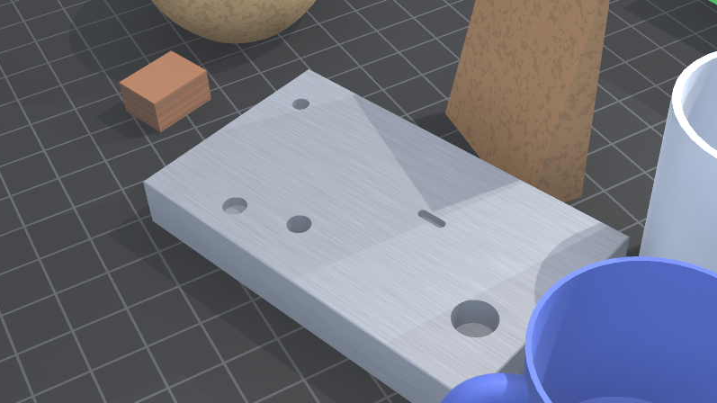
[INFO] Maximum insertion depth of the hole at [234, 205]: 0.5 cm
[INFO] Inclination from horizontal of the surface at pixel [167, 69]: 0°
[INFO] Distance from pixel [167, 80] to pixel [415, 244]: 16.8 cm
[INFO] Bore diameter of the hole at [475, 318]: 1.8 cm
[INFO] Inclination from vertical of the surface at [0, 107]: 90°
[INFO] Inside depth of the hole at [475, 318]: 1.3 cm
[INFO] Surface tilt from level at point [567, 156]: 90°
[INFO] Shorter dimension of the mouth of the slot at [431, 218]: 0.4 cm
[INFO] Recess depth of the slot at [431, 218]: 0.4 cm
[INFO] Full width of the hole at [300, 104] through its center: 0.8 cm
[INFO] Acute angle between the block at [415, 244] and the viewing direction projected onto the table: 46°
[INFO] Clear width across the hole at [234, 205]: 1.0 cm
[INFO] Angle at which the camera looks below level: 44°
